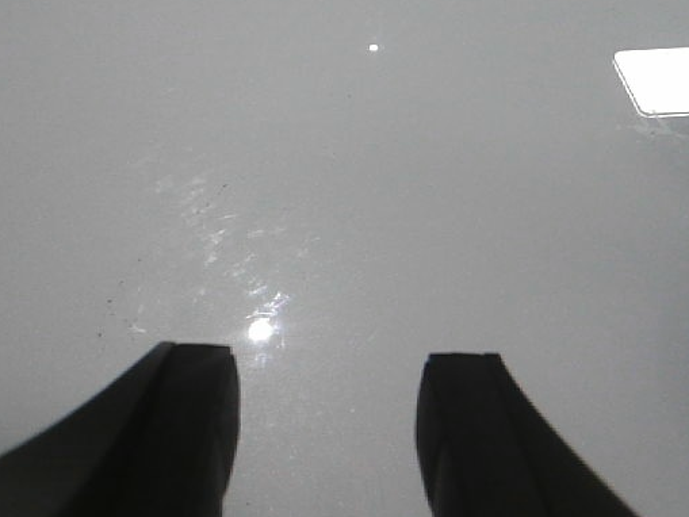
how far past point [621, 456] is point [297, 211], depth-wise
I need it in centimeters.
8.4 centimetres
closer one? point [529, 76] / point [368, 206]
Point [368, 206]
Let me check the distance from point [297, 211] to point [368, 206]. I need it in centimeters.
4.3 centimetres
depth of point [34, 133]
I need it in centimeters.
43.4 centimetres
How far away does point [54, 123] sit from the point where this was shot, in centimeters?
43.9 centimetres
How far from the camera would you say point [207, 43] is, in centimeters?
49.2 centimetres
